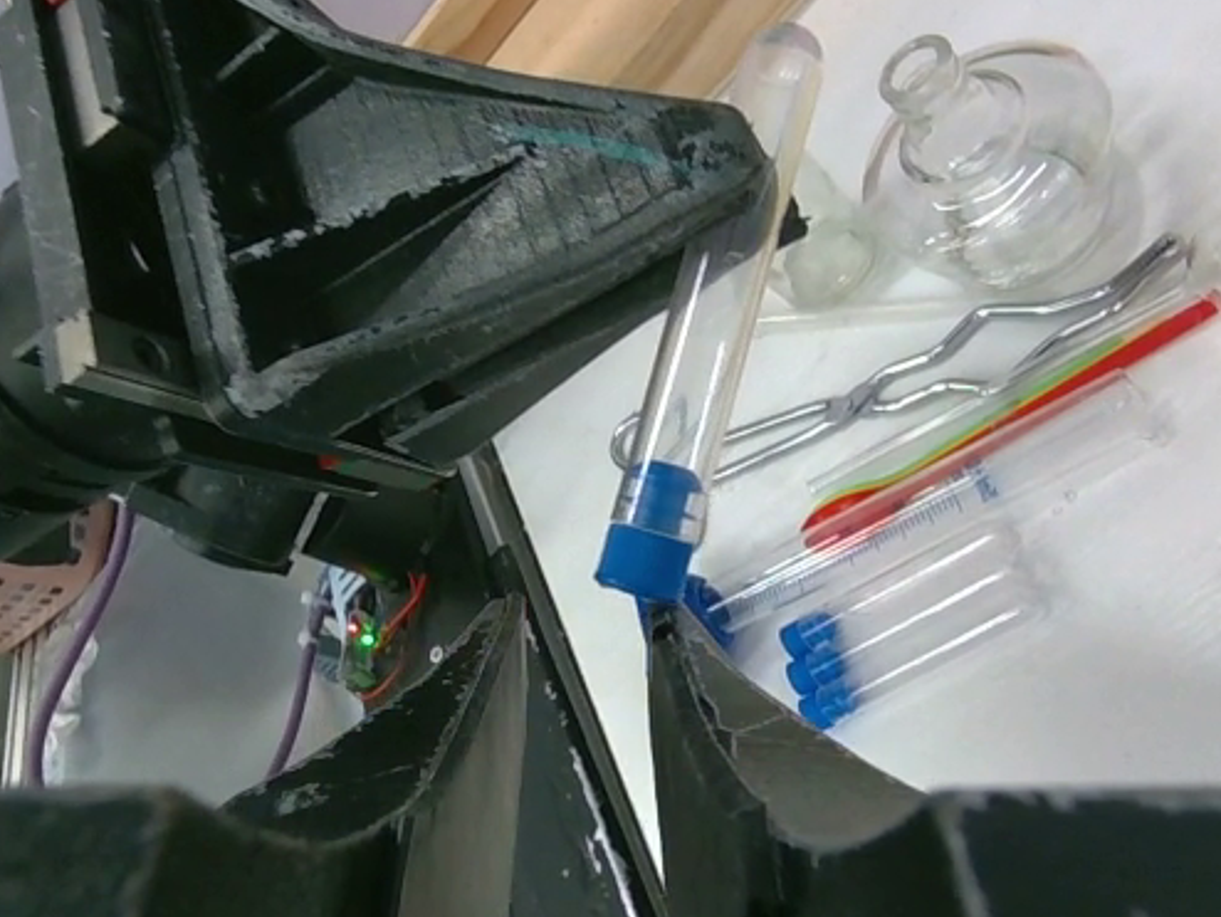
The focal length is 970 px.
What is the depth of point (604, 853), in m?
0.368
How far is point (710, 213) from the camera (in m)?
0.130
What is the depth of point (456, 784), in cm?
7.9
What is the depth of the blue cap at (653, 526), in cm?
13.0
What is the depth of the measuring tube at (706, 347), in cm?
13.6
